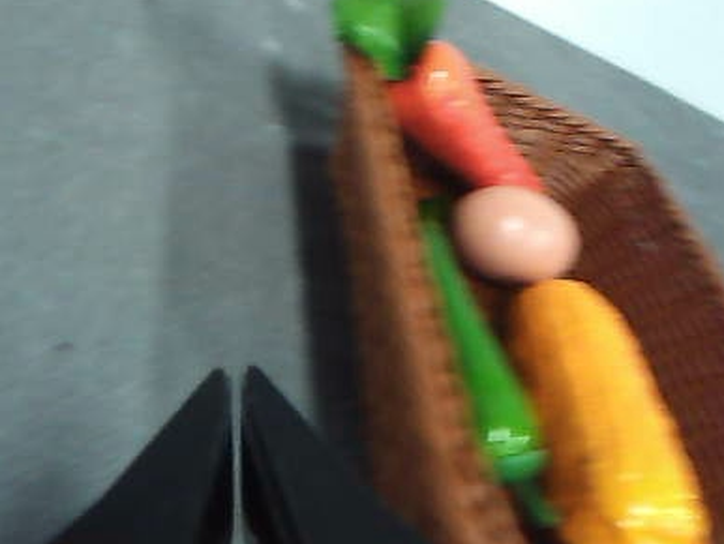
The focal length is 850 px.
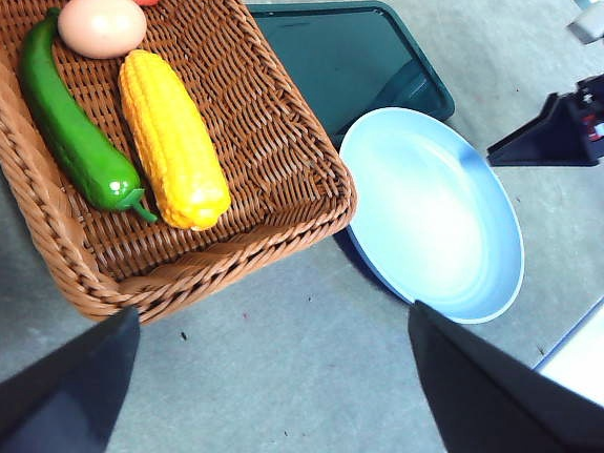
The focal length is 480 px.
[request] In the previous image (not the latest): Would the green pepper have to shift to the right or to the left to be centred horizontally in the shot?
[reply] Left
